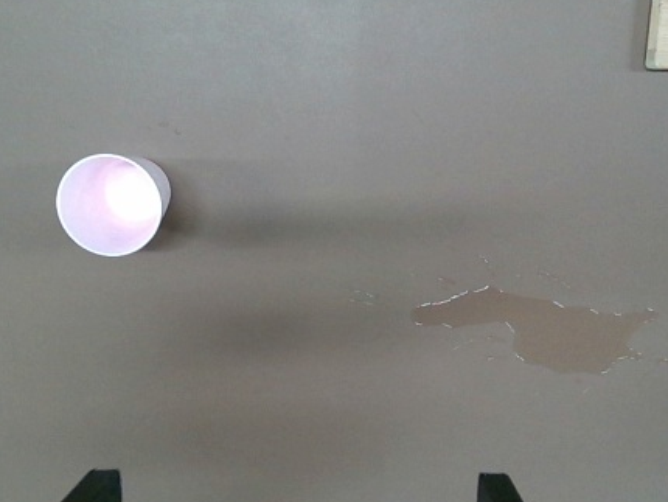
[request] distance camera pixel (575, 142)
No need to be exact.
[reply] 54 cm.
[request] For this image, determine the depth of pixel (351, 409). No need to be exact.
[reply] 59 cm.
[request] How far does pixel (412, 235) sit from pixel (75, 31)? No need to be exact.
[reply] 33 cm.
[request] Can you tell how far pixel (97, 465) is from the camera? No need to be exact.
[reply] 59 cm.
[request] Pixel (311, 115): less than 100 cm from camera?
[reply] Yes.
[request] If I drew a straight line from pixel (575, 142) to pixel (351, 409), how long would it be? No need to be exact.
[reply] 33 cm.
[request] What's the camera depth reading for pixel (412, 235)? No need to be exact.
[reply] 55 cm.
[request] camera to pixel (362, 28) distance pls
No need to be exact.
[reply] 50 cm.
